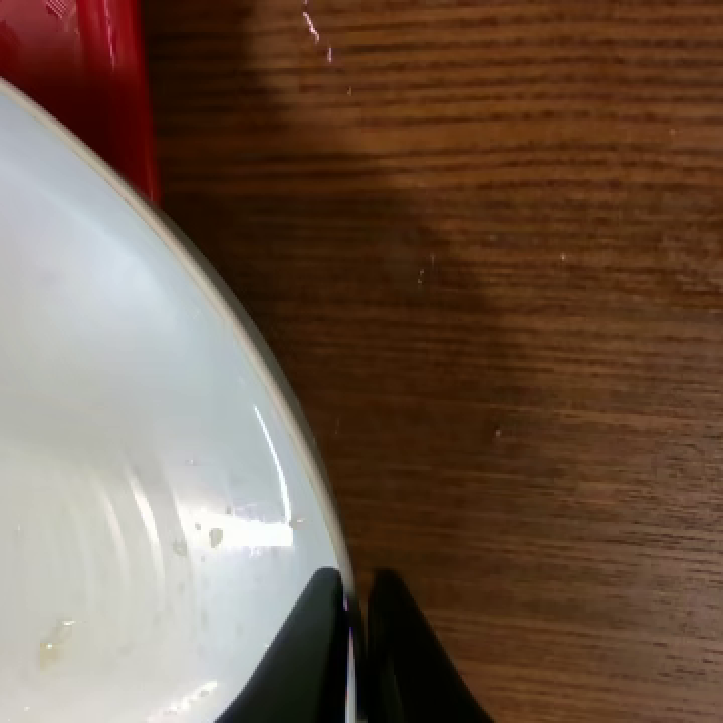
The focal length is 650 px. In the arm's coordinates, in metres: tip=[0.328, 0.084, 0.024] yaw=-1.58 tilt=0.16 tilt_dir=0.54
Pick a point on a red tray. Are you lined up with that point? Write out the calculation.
Red tray: pixel (61, 47)
Going straight down, the gripper lands at: (370, 486)
Gap right in the picture ≈ -0.051 m
Gap up in the picture ≈ 0.080 m
Picture right, in the arm's axes = (cos(yaw), sin(yaw)) = (cos(-1.58), sin(-1.58)) = (-0.009, -1.000)
Picture up, in the arm's axes = (-sin(yaw), cos(yaw)) = (1.000, -0.009)
Move = gap right × picture right + gap up × picture up = -0.051 × (-0.009, -1.000) + 0.080 × (1.000, -0.009) = (0.080, 0.050) m
Target = tip + move = (0.328, 0.084) + (0.080, 0.050) = (0.408, 0.134) m
Distance to move = √(0.080² + 0.050²) = 0.094 m
Lined up (within 0.02 m)? 0.094 ≥ 0.02, so no
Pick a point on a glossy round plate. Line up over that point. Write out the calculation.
Glossy round plate: pixel (29, 531)
Going straight down, the gripper lands at: (370, 486)
Gap right in the picture ≈ -0.061 m
Gap up in the picture ≈ -0.004 m
Picture right, in the arm's axes = (cos(yaw), sin(yaw)) = (cos(-1.58), sin(-1.58)) = (-0.009, -1.000)
Picture up, in the arm's axes = (-sin(yaw), cos(yaw)) = (1.000, -0.009)
Move = gap right × picture right + gap up × picture up = -0.061 × (-0.009, -1.000) + (-0.004) × (1.000, -0.009) = (-0.003, 0.061) m
Target = tip + move = (0.328, 0.084) + (-0.003, 0.061) = (0.325, 0.145) m
Distance to move = √((-0.003)² + 0.061²) = 0.061 m
Already lined up (within 0.02 m)? 0.061 ≥ 0.02, so no
